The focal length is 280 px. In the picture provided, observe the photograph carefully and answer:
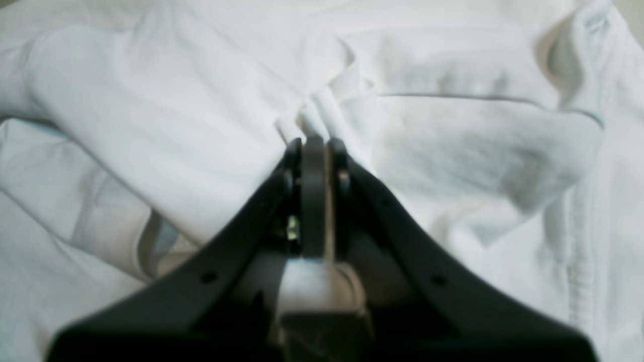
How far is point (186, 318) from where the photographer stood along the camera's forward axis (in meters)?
0.05

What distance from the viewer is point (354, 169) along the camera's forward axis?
9.9 cm

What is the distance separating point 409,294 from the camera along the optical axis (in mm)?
59

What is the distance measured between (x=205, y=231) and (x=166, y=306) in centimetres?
6.1

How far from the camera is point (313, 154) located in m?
0.10

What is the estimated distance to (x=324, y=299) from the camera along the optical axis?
9.6 centimetres

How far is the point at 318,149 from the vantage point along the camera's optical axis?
0.348 feet

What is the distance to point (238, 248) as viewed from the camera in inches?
2.64

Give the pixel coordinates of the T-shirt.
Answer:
[151, 100]

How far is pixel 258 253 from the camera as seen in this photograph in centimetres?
6.9

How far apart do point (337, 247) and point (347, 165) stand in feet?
0.10

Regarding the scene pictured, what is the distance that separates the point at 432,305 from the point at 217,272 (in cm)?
4.4

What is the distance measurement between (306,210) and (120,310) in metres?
0.06

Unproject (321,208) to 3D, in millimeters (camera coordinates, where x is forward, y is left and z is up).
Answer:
(96, 0, -10)

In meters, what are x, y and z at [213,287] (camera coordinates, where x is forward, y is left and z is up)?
(0.055, 0.022, -0.021)
